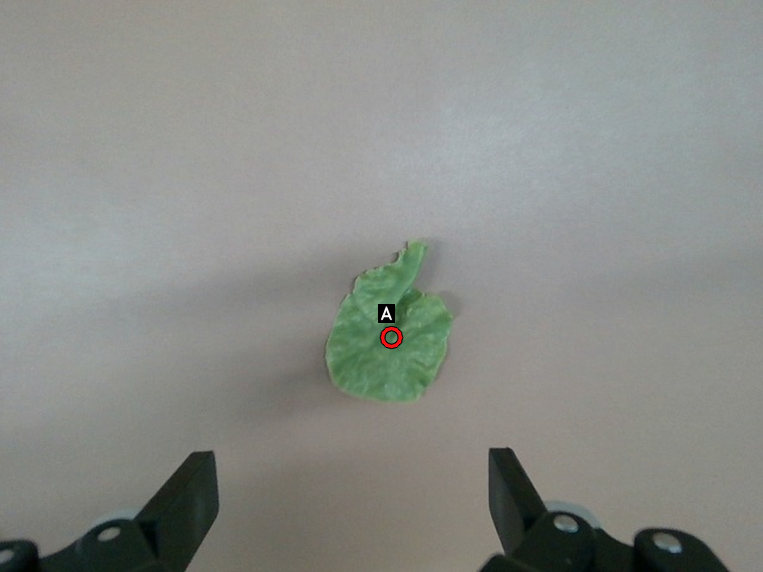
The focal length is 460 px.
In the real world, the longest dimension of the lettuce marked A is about 14.5 cm.
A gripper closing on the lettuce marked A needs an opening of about 9.5 cm.
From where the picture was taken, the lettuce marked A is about 39.8 cm away.
